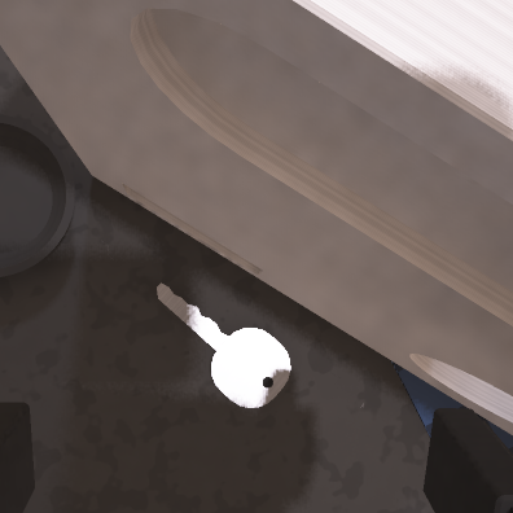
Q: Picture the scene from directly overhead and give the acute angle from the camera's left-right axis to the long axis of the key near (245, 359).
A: about 42 degrees
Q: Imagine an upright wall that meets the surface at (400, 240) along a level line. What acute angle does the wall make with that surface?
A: about 90 degrees
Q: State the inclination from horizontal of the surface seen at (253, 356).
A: about 0 degrees
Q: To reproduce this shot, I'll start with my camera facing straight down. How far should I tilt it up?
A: about 9 degrees
